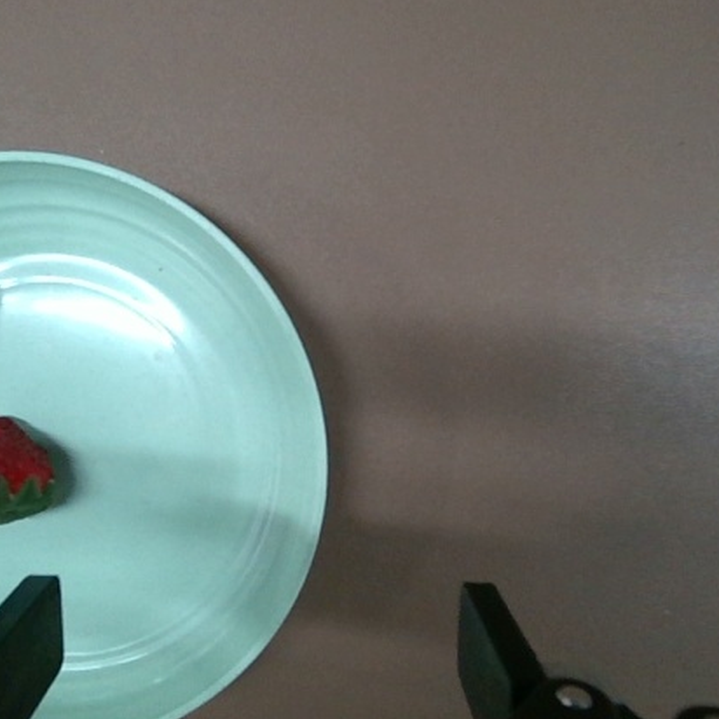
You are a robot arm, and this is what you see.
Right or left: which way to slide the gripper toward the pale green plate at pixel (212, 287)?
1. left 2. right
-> 1
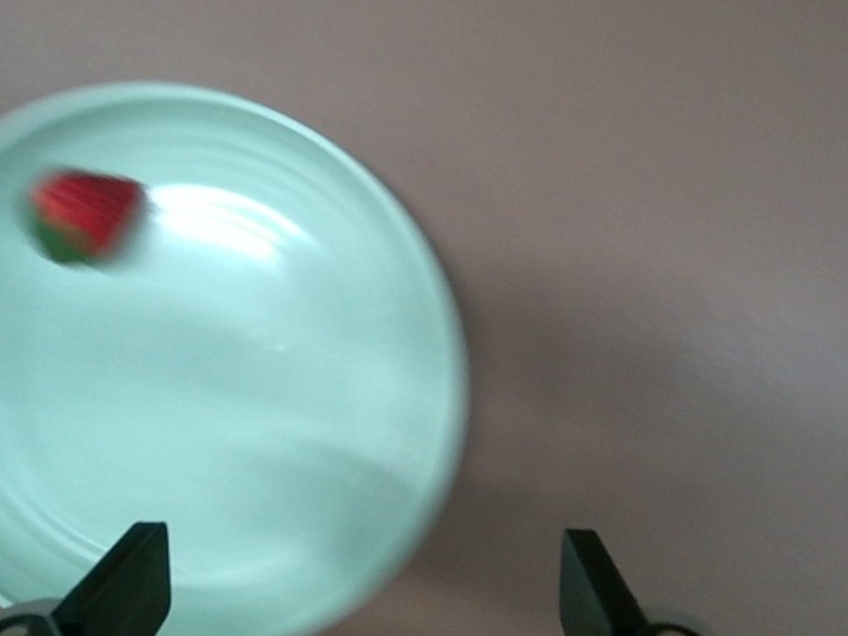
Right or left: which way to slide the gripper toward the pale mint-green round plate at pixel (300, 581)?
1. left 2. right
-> 1
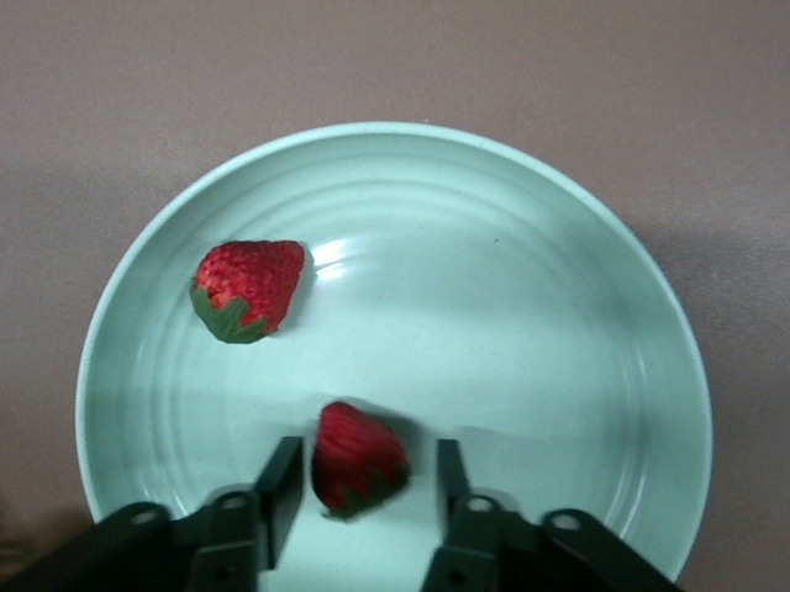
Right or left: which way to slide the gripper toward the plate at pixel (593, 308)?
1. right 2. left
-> 1
